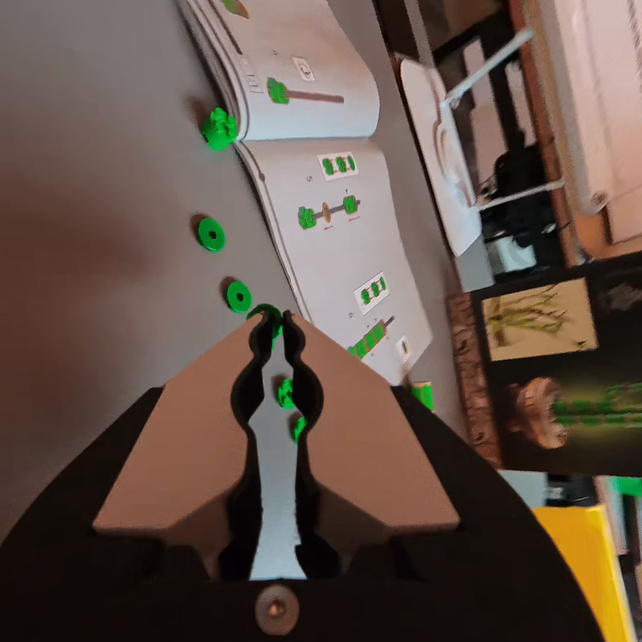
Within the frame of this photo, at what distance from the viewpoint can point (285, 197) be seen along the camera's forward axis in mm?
230

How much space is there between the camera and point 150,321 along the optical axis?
0.148 meters

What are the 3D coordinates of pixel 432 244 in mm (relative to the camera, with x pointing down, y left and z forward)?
(-81, -117, 433)

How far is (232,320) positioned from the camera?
0.184 meters

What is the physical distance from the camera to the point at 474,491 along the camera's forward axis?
2.81 inches

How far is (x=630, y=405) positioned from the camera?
35.1 cm

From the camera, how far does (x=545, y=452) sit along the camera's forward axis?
386 millimetres

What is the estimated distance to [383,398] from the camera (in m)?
0.093

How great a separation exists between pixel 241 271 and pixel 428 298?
0.825ft

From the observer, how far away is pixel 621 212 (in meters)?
0.390

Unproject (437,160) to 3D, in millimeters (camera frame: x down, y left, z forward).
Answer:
(-190, -135, 485)

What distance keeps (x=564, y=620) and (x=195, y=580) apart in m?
0.052

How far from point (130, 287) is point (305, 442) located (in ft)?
0.349

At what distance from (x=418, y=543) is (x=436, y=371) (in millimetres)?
335

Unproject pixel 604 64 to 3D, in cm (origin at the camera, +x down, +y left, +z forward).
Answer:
(-21.7, -23.7, 36.7)

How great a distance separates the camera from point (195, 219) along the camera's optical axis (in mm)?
178
